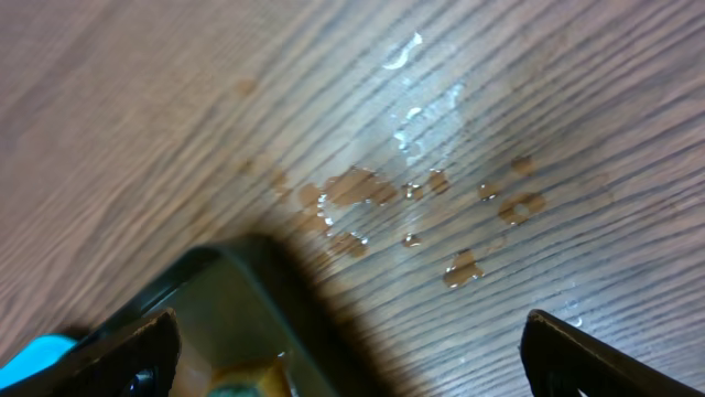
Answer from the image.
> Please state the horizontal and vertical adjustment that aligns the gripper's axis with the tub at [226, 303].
0.080 metres left; 0.087 metres down
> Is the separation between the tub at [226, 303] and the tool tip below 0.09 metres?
no
